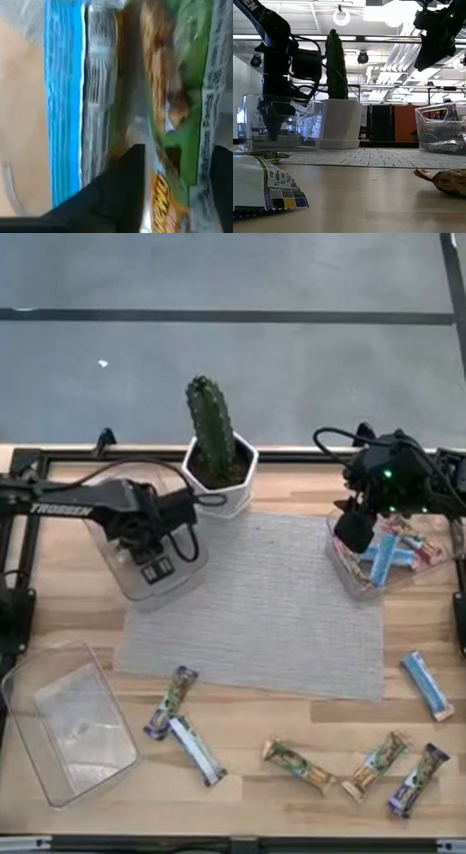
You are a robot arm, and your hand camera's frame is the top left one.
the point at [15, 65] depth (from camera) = 7 in
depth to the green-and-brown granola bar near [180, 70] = 3 in
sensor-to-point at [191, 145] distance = 4 in
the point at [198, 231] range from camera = 4 in
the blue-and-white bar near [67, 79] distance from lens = 5 in
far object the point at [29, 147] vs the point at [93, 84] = The point at [29, 147]
